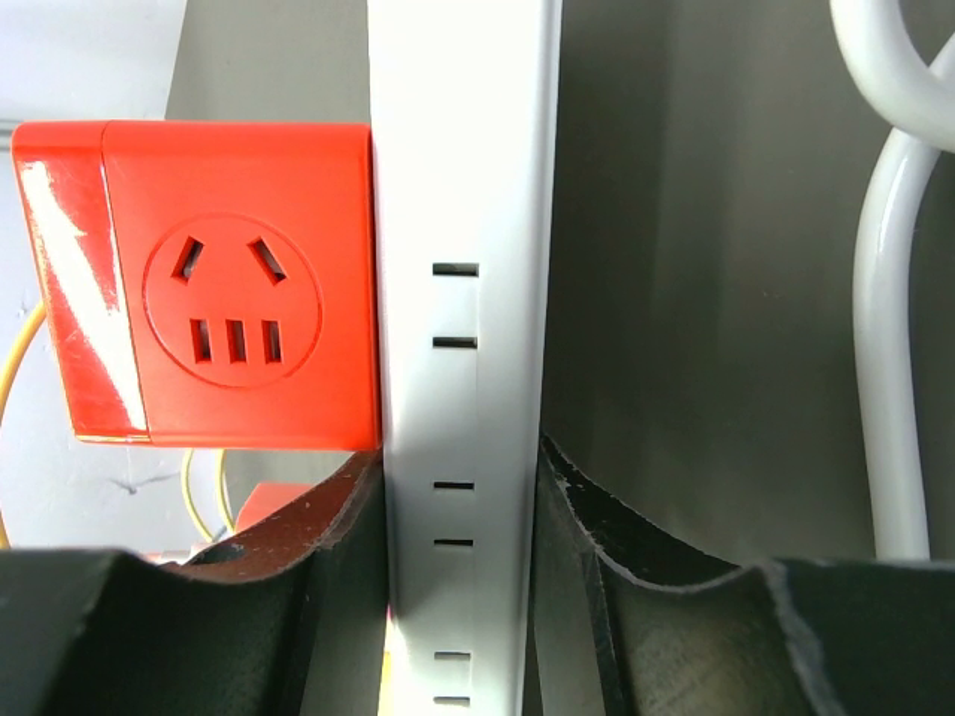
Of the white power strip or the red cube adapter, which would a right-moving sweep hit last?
The white power strip

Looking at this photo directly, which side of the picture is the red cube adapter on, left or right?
Left

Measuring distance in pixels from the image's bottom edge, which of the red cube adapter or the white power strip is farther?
The white power strip

